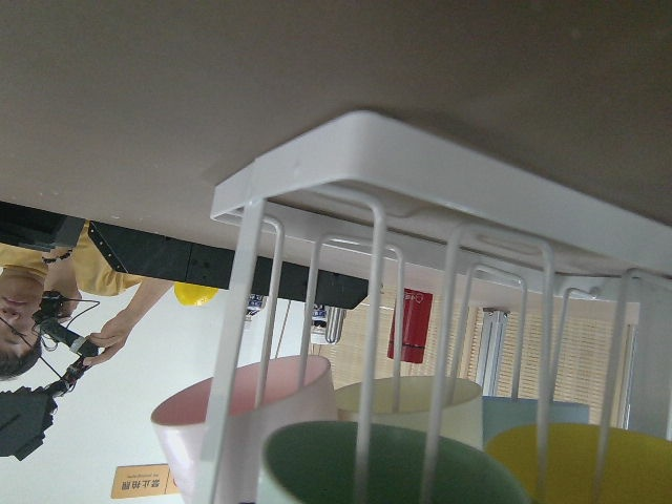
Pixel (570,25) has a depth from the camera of 6.3 cm.
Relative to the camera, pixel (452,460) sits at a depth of 16.0 cm.
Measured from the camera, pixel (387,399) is 22.9 cm away.
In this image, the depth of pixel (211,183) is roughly 20.4 cm.
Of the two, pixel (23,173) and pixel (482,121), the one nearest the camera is pixel (482,121).
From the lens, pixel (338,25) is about 7.2 cm away.
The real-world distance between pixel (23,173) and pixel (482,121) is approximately 25.7 cm.
